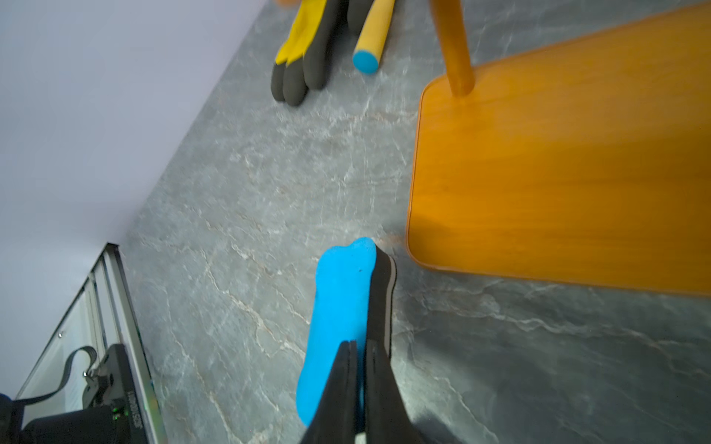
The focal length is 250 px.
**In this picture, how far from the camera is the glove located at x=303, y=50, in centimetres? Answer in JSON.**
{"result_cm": 26.3}

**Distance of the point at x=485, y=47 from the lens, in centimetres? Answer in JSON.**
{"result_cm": 18.7}

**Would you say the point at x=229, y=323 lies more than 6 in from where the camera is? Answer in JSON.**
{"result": true}

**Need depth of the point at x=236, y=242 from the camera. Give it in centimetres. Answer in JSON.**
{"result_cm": 26.2}

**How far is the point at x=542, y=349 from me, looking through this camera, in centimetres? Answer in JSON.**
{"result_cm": 11.8}

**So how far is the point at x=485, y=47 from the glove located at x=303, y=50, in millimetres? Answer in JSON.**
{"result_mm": 176}

